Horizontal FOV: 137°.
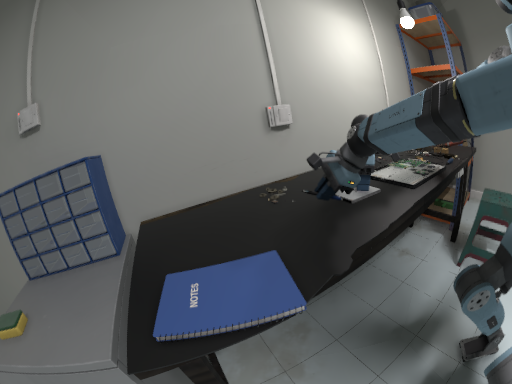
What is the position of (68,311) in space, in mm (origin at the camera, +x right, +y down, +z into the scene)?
(-412, 263, 288)

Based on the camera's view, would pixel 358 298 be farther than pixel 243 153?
Yes

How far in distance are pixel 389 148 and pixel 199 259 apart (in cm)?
42.6

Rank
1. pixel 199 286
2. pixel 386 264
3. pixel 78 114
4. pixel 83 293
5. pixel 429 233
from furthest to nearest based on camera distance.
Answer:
1. pixel 429 233
2. pixel 386 264
3. pixel 78 114
4. pixel 83 293
5. pixel 199 286

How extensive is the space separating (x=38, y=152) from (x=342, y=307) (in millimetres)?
1589

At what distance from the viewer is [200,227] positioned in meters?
0.57

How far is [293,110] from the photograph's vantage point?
901 millimetres

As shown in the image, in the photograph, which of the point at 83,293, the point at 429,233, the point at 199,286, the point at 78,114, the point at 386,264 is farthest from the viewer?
the point at 429,233

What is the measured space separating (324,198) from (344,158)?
129mm

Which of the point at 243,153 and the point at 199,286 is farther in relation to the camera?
the point at 243,153

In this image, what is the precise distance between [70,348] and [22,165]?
2.330ft

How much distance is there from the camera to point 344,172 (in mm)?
433

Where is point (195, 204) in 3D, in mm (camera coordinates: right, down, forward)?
(-231, 48, 795)

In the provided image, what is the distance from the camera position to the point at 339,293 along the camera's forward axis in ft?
3.67

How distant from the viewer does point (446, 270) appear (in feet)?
3.12

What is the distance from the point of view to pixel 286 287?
0.28m

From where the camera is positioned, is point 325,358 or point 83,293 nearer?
point 83,293

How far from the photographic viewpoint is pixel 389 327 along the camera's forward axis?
77.7cm

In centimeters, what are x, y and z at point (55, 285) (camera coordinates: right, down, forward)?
(-56.8, 26.5, 37.4)

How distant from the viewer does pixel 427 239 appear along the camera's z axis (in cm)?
131.7

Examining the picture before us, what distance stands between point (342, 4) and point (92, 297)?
1789mm

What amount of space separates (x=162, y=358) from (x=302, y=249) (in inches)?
11.85

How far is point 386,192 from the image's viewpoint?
1.841ft
